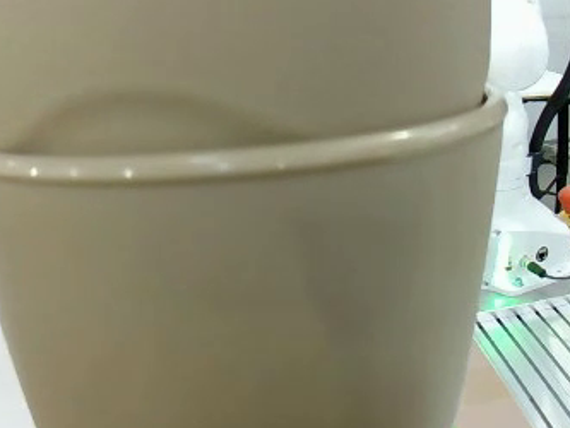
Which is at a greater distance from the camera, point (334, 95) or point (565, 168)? point (565, 168)
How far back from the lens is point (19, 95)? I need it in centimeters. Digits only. 6.2
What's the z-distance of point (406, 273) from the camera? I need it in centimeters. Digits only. 7.1
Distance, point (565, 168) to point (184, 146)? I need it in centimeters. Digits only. 309.3
